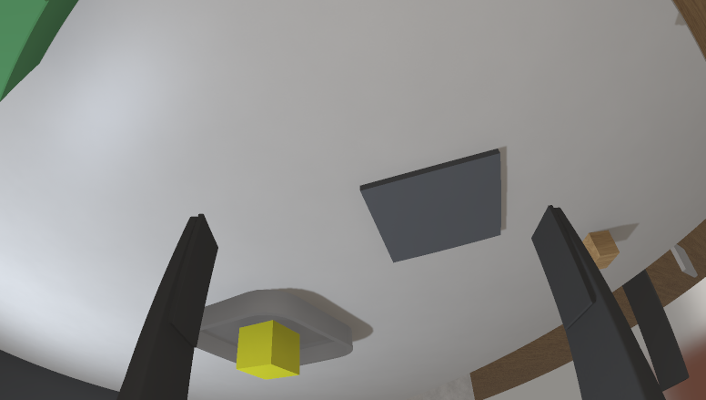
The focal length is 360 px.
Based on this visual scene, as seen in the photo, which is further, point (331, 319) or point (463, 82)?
point (331, 319)

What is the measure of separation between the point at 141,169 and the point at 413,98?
16.4 centimetres

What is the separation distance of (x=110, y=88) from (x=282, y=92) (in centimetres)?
9.3

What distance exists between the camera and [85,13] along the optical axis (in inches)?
4.69

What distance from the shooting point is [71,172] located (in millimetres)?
189

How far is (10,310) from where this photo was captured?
0.372 meters

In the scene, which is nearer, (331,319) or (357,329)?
(331,319)

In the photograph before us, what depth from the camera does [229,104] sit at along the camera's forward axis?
16.8 centimetres

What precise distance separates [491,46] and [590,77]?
6.8 centimetres

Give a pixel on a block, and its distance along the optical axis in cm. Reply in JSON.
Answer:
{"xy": [268, 351], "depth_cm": 32.6}

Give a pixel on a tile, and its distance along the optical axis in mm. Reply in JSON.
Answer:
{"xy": [438, 206], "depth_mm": 228}

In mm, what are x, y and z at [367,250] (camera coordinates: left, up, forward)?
(-11, -37, 267)

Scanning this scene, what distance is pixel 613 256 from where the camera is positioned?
0.867 feet

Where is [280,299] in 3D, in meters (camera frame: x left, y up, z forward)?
(0.063, -0.087, 0.302)

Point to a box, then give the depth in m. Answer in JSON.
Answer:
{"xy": [19, 29], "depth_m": 0.084}

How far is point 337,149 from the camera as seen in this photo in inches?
7.66

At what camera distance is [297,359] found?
0.355 m

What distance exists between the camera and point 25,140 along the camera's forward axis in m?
0.164

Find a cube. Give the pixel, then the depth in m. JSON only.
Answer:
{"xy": [601, 248], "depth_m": 0.265}

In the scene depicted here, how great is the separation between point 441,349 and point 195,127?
0.435m

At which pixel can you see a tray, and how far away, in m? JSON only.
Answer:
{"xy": [276, 305], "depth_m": 0.297}

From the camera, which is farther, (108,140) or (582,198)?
(582,198)
